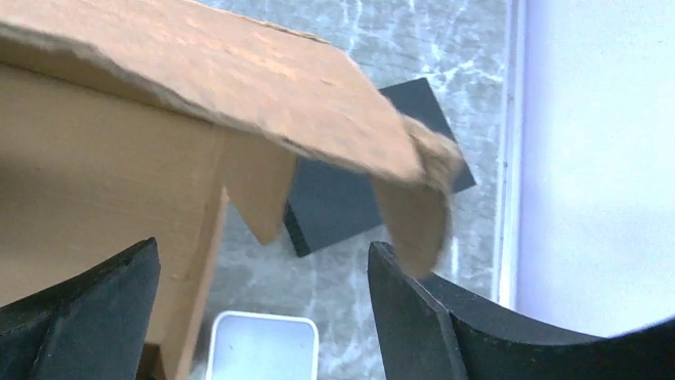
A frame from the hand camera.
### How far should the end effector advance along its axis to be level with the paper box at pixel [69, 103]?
Looks like 159 mm.

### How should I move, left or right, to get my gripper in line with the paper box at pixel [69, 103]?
Easy: left.

